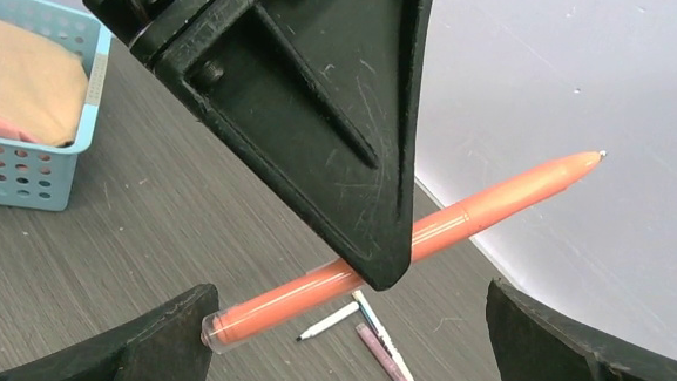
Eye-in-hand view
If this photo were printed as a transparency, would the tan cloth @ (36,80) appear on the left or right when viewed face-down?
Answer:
right
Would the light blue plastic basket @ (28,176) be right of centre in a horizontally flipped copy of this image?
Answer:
yes
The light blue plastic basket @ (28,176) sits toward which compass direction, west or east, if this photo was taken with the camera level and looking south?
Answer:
east
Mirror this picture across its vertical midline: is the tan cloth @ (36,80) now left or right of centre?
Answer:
right
